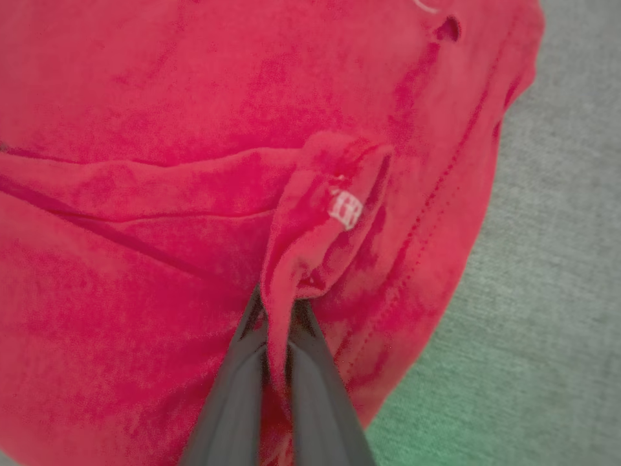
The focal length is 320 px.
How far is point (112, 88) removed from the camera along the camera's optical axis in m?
0.11

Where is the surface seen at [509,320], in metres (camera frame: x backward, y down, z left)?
(-0.100, 0.026, -0.058)

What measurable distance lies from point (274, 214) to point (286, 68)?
52 millimetres

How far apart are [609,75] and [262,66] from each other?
12.0 centimetres

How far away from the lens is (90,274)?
0.09 m

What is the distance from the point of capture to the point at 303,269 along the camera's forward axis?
8.3 centimetres

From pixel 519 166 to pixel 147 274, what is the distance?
12.2cm

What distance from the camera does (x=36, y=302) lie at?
93 mm

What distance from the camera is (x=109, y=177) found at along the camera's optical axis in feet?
0.32

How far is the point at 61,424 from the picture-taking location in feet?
0.28

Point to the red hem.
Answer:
(322, 213)

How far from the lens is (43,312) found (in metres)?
0.09

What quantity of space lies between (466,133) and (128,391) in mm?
128

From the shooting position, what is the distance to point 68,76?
0.351 ft

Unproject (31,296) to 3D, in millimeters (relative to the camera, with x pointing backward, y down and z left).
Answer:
(-93, 21, 92)
